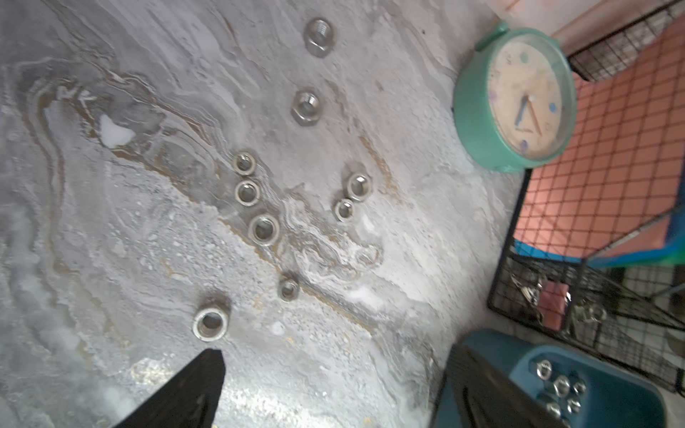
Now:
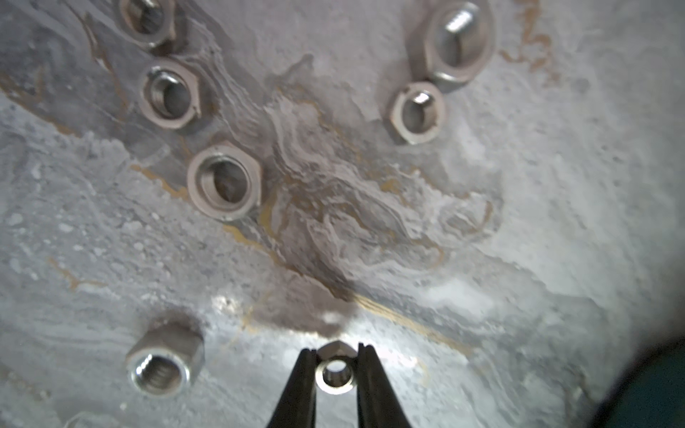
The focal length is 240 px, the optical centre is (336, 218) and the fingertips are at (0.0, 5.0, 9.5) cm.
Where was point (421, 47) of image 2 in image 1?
[346, 187]
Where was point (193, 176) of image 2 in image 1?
[252, 225]
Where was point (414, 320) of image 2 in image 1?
[343, 309]
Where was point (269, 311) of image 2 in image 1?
[269, 297]
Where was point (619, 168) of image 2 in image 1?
[431, 240]
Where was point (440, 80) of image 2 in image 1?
[353, 199]
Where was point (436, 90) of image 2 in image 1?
[352, 202]
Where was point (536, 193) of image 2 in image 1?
[398, 248]
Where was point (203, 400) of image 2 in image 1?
[222, 353]
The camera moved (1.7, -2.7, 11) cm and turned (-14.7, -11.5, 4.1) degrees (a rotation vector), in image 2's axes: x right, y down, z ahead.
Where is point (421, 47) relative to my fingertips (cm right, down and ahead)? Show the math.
Match in image 1: (346, 187)
Lens distortion: small, but non-square pixels can throw off triangulation
Depth ≈ 7.6 cm
Right of the camera ≈ 2.7 cm
Down from the camera ≈ -5.1 cm
From the fingertips = (right, down, depth) - fingertips = (2.7, -5.1, 7.6) - (0.0, 5.0, 9.5) = (2.7, -10.1, -1.9) cm
Would the fingertips close on that exact spot? no
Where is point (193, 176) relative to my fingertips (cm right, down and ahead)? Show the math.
Match in image 1: (252, 225)
Lens distortion: small
Corrected for the turn = (252, 225) rotated by (14.7, 11.5, -4.1) degrees = (301, 168)
Disparity in x = 301 - 193 = 108 px
Pixels from centre = 301 - 336 = -35 px
Depth = (focal length × move right - pixels from centre × move ahead) / disparity = (240 × 1.7 - (-35) × 11) / 108 = (408 - (-385)) / 108 = 793 / 108 = 7.3 cm
Right of the camera = (x - centre x) × depth / focal length = (193 - 336) × 7.3 / 240 = -4.3 cm
Down from the camera = (y - centre y) × depth / focal length = (176 - 218) × 7.3 / 240 = -1.3 cm
From the fingertips = (right, down, depth) - fingertips = (-4.3, -1.3, 7.3) - (0.0, 5.0, 9.5) = (-4.3, -6.3, -2.2) cm
Would the fingertips close on that exact spot? no
